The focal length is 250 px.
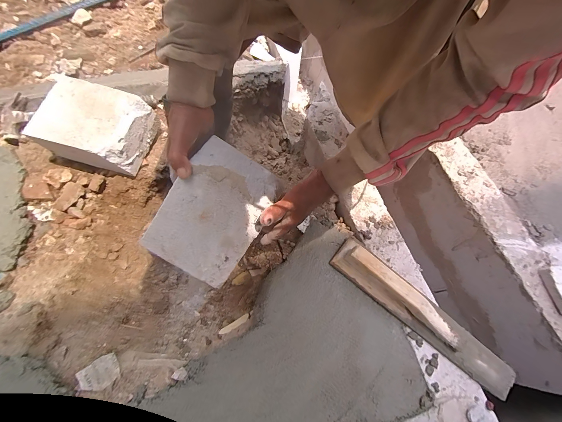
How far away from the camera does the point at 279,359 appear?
0.47 metres

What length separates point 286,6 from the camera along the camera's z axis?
415 mm

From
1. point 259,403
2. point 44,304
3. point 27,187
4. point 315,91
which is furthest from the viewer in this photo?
point 315,91

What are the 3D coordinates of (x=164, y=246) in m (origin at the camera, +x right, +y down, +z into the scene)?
(-0.174, 0.052, 0.373)

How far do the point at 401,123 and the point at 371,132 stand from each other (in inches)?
1.59

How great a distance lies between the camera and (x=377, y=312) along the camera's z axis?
514 millimetres

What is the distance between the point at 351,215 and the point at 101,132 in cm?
59.3

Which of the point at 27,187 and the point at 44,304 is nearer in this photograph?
the point at 44,304

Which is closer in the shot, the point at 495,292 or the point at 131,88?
the point at 495,292

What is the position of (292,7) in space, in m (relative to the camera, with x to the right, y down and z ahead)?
(0.020, -0.339, 0.417)

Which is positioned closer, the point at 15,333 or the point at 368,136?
the point at 368,136

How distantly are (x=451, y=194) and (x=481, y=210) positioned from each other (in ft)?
0.24

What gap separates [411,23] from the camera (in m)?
0.46

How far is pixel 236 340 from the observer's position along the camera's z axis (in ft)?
1.60

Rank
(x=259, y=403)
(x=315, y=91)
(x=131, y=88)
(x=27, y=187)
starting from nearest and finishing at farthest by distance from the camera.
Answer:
(x=259, y=403) < (x=27, y=187) < (x=131, y=88) < (x=315, y=91)

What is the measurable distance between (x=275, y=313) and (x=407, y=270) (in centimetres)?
30.5

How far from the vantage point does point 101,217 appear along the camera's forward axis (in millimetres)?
617

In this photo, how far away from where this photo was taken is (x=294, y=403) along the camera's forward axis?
17.44 inches

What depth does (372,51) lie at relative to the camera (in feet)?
1.65

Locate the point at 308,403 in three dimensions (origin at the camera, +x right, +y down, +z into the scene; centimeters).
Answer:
(5.0, 34.2, 44.5)

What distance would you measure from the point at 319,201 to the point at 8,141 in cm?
80.4

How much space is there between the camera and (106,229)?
0.61m

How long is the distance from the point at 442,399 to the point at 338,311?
0.783ft
